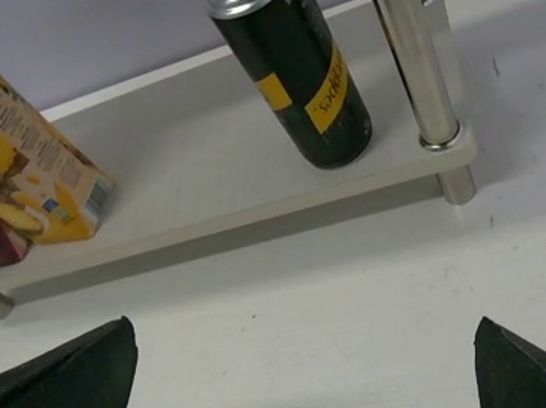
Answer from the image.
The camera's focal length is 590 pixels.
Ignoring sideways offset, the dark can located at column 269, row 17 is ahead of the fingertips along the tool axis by 22.0 cm.
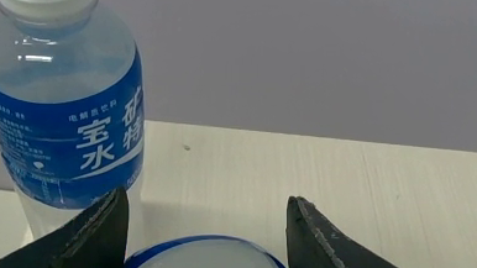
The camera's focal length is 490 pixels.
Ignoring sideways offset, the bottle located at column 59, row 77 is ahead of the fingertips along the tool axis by 4.2 cm.
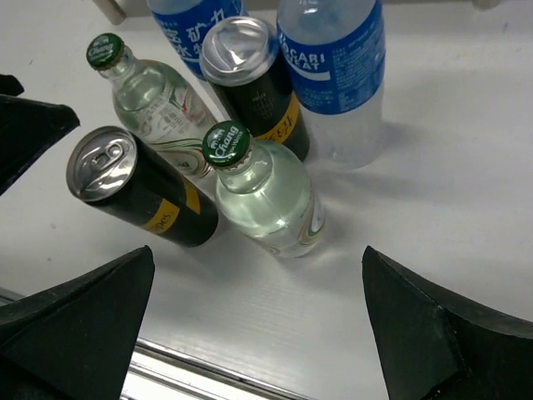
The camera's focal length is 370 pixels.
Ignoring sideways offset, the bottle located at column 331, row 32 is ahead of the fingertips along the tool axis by 12.0 cm.
